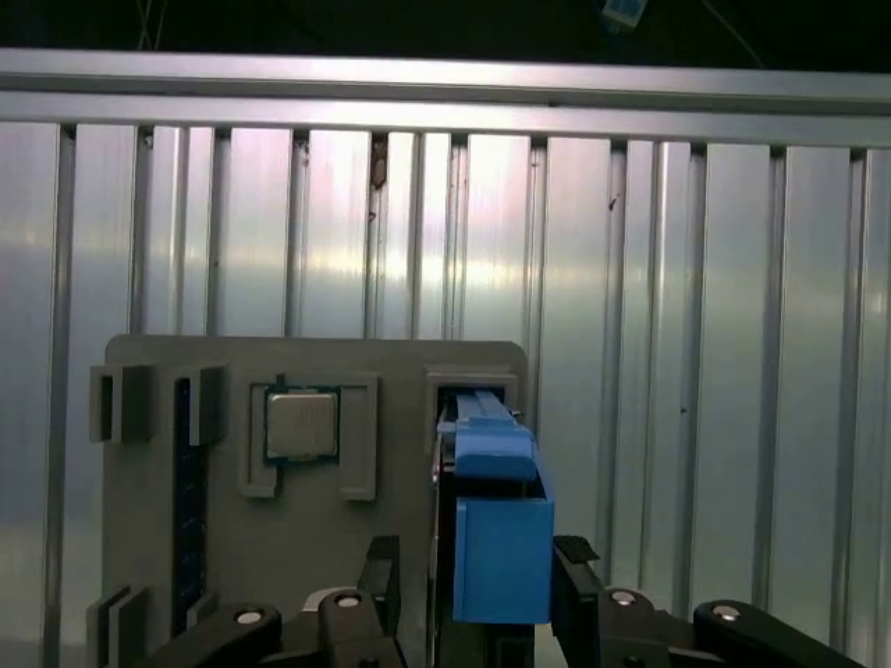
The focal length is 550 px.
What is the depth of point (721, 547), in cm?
27.6
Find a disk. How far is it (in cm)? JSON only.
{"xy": [494, 517], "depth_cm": 11.7}
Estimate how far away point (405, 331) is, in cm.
27.7
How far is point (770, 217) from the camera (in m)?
0.277
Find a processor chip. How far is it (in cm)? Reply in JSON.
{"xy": [302, 425], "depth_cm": 26.0}
